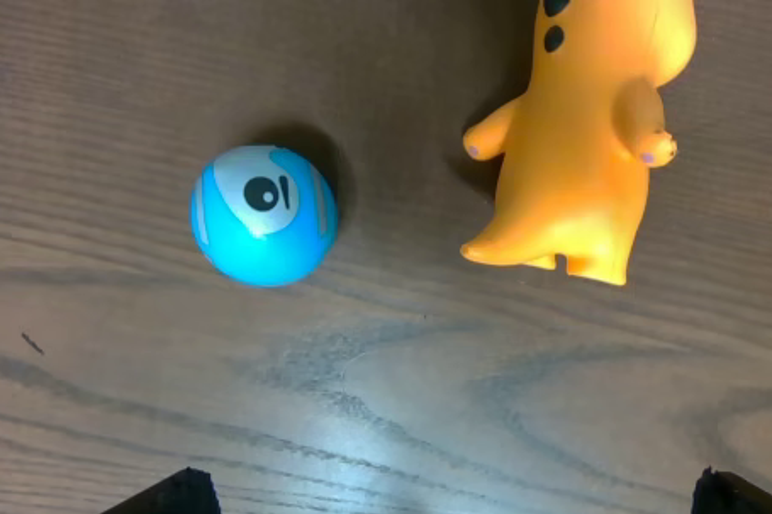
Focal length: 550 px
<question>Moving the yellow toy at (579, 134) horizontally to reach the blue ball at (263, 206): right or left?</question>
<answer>left</answer>
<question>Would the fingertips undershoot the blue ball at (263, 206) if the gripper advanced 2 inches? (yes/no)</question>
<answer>Yes.</answer>
